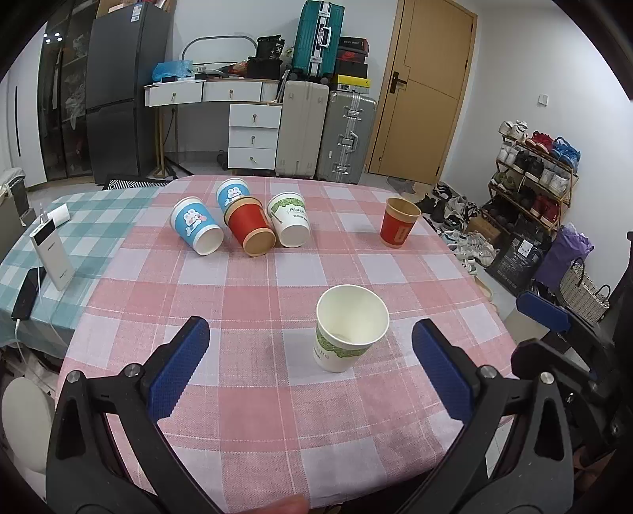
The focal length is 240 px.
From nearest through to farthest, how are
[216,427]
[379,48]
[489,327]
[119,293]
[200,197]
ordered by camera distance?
1. [216,427]
2. [119,293]
3. [489,327]
4. [200,197]
5. [379,48]

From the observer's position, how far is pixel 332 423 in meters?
0.206

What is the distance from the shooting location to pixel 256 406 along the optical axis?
21.0 cm

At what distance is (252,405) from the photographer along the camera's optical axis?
210mm

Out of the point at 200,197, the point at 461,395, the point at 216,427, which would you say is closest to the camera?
the point at 461,395

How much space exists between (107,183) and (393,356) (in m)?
2.199

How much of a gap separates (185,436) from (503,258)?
68.25 inches

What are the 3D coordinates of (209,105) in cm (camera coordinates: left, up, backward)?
(87.6, 125.0, -172.5)

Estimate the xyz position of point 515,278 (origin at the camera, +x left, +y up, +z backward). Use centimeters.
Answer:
(-131.9, -18.9, -114.3)

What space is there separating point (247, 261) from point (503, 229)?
1884 millimetres

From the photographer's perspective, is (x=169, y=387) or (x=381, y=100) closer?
(x=169, y=387)

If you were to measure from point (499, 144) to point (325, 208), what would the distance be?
2.231 m

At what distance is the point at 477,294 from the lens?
15.98 inches

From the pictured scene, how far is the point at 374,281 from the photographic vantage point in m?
0.395

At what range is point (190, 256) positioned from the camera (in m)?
0.370

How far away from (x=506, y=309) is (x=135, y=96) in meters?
2.795

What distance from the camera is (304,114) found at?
149.4cm

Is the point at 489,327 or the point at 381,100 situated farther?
the point at 381,100

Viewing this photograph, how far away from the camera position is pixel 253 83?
1.318m

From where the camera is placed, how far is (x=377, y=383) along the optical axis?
25.0 cm

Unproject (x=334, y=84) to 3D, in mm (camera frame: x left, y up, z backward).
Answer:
(-179, 1204, -1486)

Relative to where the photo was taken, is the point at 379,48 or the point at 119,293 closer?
the point at 119,293

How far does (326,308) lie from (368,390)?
4.49 inches
